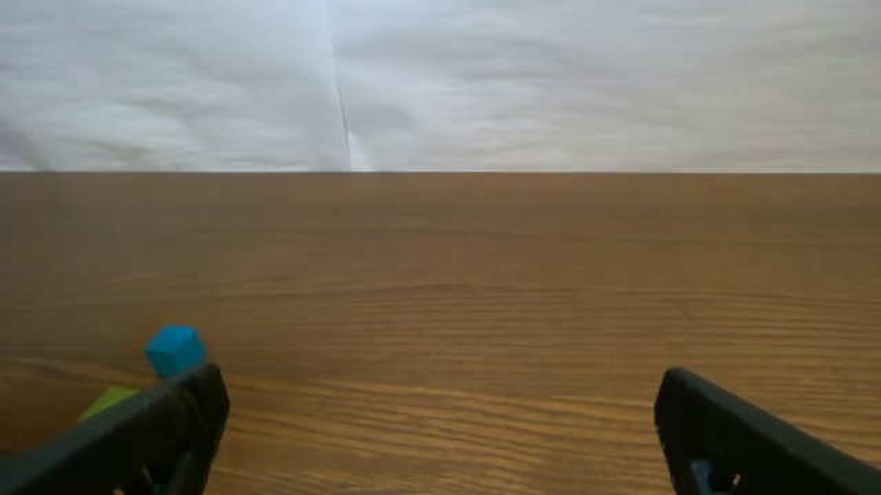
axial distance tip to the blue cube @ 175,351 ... 7 inches
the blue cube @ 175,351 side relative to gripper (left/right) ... Left
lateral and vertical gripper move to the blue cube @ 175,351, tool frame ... Left 8 inches; down 6 inches
